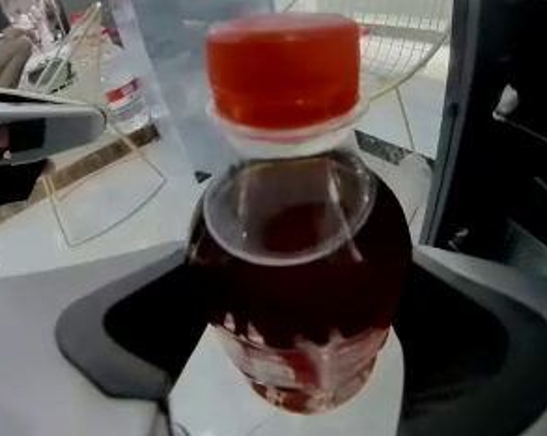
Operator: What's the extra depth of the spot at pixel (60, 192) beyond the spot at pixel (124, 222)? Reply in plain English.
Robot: Roughly 22 cm.
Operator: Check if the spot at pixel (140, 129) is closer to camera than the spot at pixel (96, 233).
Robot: no
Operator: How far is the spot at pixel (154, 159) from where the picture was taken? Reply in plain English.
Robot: The spot at pixel (154, 159) sits about 133 cm away.
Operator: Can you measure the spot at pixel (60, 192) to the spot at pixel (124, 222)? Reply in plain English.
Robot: About 56 cm apart.
